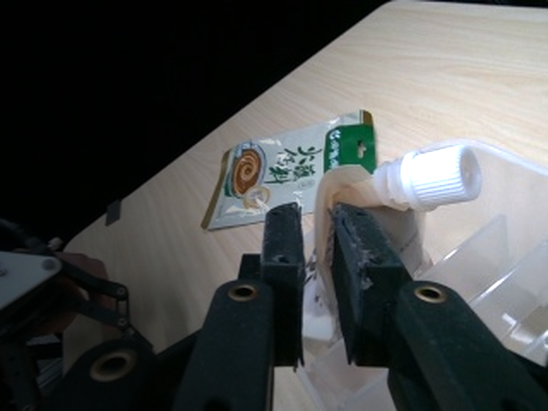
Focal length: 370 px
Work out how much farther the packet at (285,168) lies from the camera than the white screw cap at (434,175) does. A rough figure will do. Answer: About 28cm
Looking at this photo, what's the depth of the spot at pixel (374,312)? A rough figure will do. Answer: About 7cm
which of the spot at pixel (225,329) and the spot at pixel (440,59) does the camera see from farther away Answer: The spot at pixel (440,59)
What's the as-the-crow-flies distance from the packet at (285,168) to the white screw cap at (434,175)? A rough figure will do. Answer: About 28cm
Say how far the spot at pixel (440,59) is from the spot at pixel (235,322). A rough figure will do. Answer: About 43cm
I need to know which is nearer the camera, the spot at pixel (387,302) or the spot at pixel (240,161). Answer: The spot at pixel (387,302)
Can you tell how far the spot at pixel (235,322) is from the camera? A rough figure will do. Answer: About 6cm
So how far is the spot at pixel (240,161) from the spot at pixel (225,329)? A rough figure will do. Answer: About 36cm
